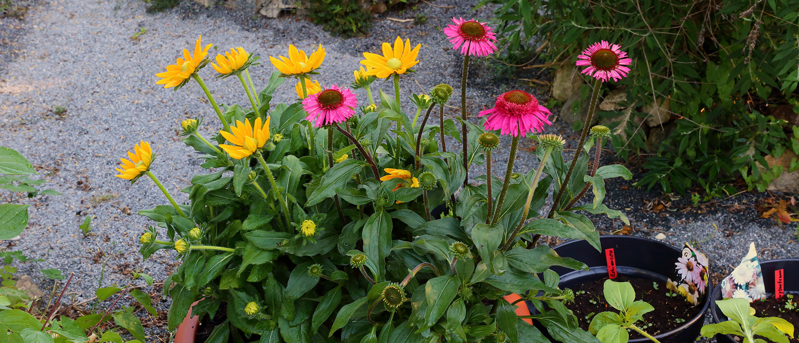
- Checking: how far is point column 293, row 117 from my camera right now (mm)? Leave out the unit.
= 874
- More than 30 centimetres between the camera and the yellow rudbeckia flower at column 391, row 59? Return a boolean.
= true
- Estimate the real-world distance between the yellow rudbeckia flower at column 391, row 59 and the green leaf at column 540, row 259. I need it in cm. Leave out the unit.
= 33.0
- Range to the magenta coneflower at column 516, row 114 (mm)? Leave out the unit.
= 612
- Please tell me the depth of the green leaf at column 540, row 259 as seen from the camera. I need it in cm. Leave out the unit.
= 71.8
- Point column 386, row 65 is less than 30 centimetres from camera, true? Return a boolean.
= false
